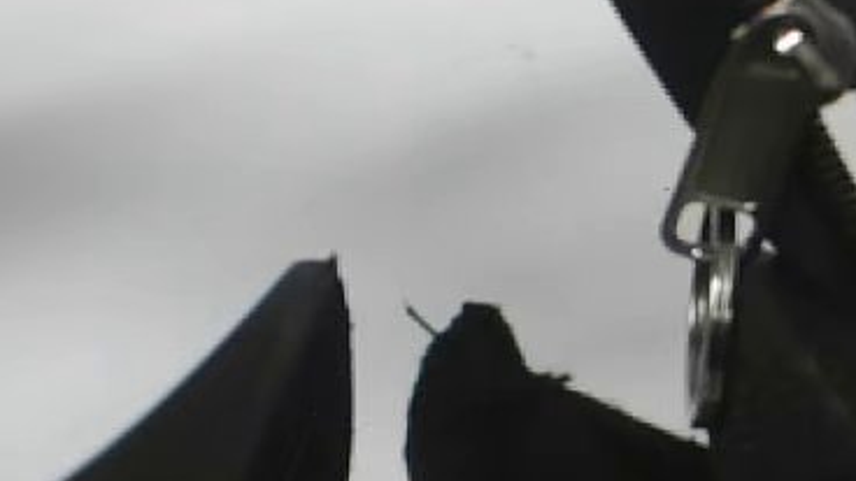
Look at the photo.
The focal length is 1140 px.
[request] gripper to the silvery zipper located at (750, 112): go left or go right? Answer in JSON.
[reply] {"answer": "right"}
